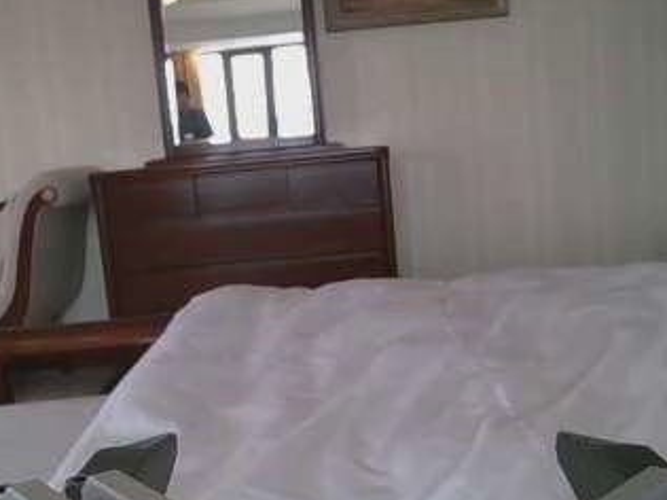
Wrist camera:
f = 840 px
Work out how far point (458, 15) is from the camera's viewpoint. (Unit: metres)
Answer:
3.66 m
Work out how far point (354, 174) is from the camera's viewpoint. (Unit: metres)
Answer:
3.27 m
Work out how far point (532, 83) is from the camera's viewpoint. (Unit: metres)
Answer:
3.72 m
